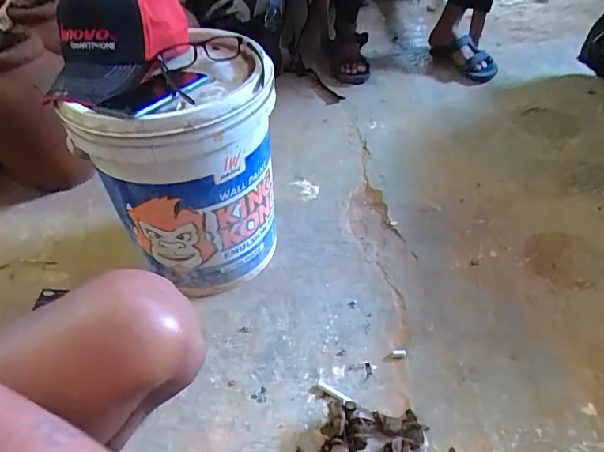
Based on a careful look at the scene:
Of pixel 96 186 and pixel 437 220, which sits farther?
pixel 96 186

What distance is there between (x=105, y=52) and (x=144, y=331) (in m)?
0.490

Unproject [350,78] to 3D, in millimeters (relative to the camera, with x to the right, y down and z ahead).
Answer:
(137, -416, 1335)

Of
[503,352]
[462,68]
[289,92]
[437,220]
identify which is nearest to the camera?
[503,352]

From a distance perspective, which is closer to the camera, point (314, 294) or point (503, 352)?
point (503, 352)

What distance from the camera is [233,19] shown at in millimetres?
1389

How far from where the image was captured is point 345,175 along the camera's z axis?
110.3 cm

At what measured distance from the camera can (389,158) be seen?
1.107m

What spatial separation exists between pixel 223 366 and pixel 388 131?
2.248 feet

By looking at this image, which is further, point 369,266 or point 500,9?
point 500,9

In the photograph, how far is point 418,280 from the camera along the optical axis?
32.78 inches

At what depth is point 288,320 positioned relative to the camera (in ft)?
2.644

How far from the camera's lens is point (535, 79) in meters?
1.260

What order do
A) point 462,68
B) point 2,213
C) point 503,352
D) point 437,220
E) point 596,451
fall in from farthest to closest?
point 462,68
point 2,213
point 437,220
point 503,352
point 596,451

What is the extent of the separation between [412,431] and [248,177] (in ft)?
1.425

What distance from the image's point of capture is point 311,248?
931mm

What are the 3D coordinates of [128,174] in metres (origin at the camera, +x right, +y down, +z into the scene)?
(-0.243, -0.073, 0.662)

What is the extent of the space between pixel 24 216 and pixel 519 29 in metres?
1.632

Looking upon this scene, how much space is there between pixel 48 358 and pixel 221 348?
40.1 centimetres

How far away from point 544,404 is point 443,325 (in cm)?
17.3

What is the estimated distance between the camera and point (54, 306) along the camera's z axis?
39.0 cm

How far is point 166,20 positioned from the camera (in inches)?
27.85

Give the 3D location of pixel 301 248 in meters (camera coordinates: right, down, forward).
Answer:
(-0.001, 0.045, 0.934)
